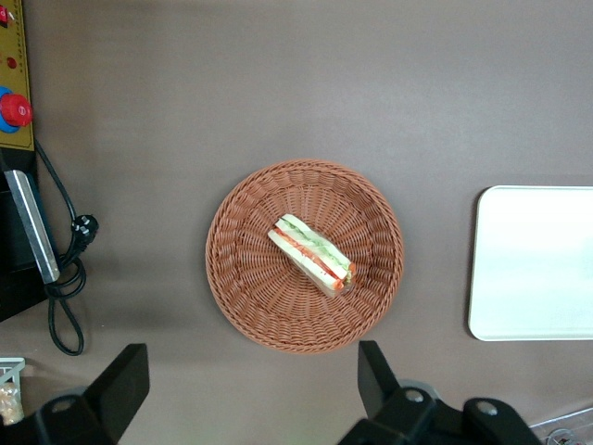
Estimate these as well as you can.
The sandwich @ (312, 253) sits 0.50 m from the camera.
Measured from the camera, the tray @ (532, 269) is 0.61 m away.
Of the two, point (547, 346) and point (313, 273), the one nearest the camera is point (313, 273).
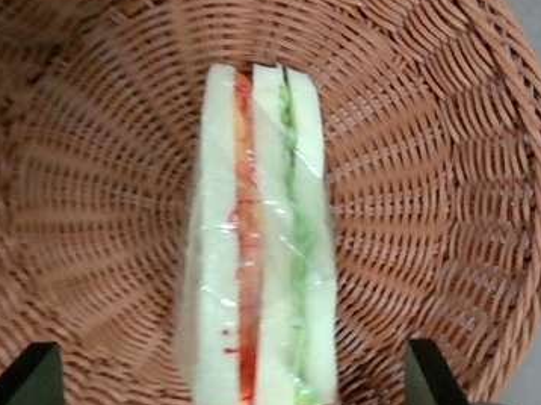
Point (499, 179) sits 0.26 m from the camera.
Measured from the camera, point (401, 247) is 0.29 m away.
Of the two, point (458, 355) and the sandwich @ (262, 251), the one nearest the camera is the sandwich @ (262, 251).
